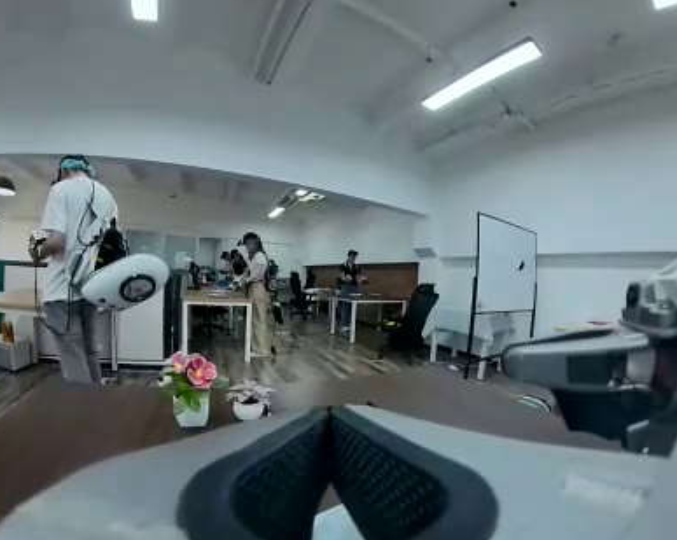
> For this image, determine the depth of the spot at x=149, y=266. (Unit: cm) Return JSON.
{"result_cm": 106.8}
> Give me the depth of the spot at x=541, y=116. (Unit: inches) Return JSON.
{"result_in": 89.7}
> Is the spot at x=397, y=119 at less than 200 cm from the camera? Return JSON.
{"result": false}
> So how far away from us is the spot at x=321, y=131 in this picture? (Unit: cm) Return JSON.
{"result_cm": 299.3}
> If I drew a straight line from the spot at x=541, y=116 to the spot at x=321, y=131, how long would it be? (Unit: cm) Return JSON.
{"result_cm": 252.9}
